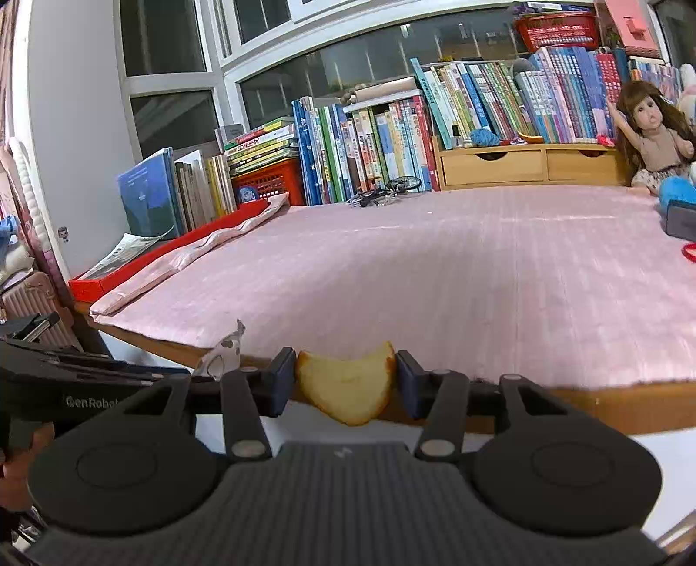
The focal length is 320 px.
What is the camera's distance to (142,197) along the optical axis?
2.230 ft

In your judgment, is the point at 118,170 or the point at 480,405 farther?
the point at 118,170

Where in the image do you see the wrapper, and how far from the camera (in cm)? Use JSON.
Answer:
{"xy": [224, 351], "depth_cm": 20.3}

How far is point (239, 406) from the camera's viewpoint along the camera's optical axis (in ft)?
0.237

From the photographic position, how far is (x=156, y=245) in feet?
2.124

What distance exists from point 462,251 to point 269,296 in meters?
0.218

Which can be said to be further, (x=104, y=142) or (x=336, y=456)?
(x=104, y=142)

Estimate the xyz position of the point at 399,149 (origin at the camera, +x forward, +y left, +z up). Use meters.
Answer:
(0.755, -0.138, 0.319)

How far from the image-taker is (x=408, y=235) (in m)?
0.434

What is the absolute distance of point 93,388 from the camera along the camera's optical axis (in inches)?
3.97

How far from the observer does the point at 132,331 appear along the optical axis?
36.0 cm

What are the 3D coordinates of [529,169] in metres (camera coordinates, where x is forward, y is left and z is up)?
(0.597, -0.406, 0.236)

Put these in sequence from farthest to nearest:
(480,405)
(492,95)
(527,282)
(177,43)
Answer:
(177,43) → (492,95) → (527,282) → (480,405)

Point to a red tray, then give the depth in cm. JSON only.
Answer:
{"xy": [90, 290], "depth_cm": 49.3}

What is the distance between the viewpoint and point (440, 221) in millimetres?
464

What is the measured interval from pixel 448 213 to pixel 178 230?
581 millimetres

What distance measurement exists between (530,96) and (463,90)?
166mm

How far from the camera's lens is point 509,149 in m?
0.603

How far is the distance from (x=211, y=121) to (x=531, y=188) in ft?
3.530
